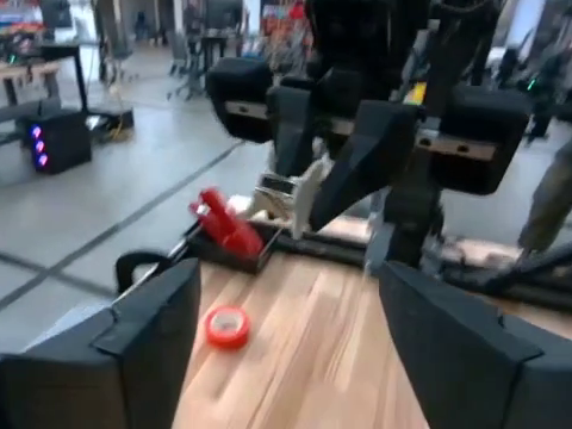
The depth of point <246, 136> is 0.29 m.
The actual distance between point <246, 136> and point <505, 201> is close to 3.18 m.
Depth-wise, of point <484, 293> and point <365, 95>, the nearer is point <365, 95>.
The camera is separated from point <57, 107> by 3.37 m.
The z-distance from the camera to point <171, 58> is 5.28 m.
Between point <505, 201> and point <221, 148>, the nearer to the camera turns out to be point <505, 201>.
Straight-line distance, point <57, 107> to point <365, 95>: 3.90 m.
